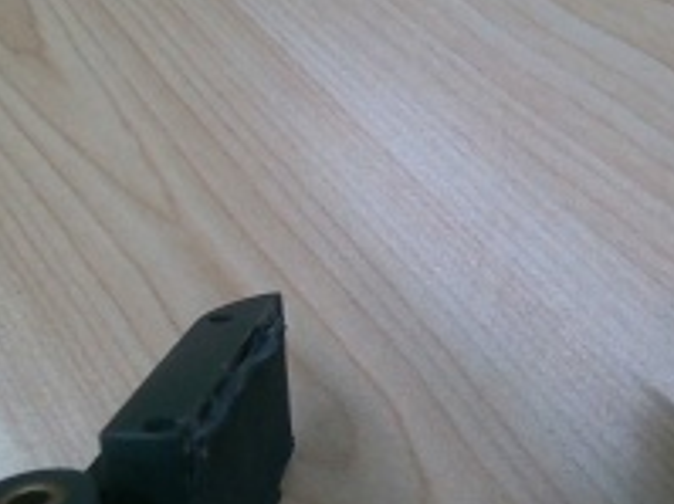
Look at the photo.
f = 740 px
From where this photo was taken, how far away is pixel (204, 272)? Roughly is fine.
12 cm

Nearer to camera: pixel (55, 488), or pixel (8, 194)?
Pixel (55, 488)

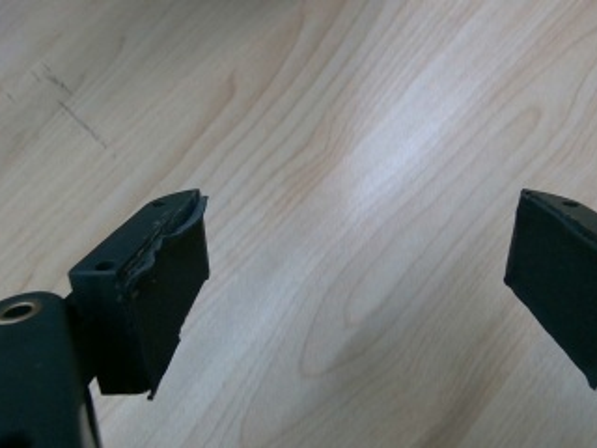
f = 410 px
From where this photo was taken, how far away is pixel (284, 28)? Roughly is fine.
21 cm

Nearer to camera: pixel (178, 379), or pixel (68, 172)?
Pixel (178, 379)

